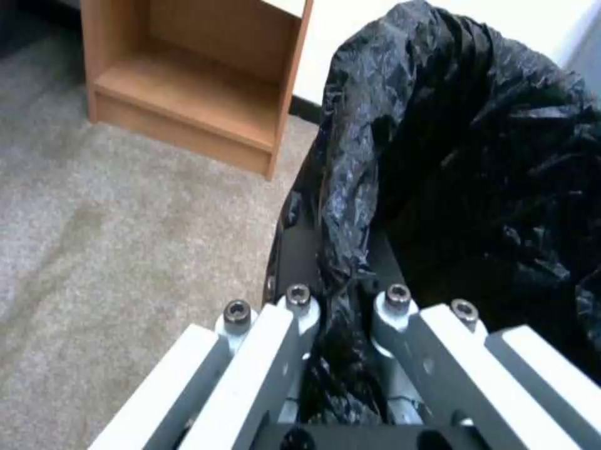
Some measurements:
i need the depth for pixel column 536, row 20

Close to 87.5 centimetres.

Need the closer of pixel column 435, row 42 and pixel column 483, row 227 to the camera.

Pixel column 435, row 42, by the look of it.

From this vantage point, how far off is pixel column 465, row 44?

15.7 centimetres from the camera.

From where this photo was taken, how far away is pixel column 240, row 264?

Looks like 53.1 centimetres.

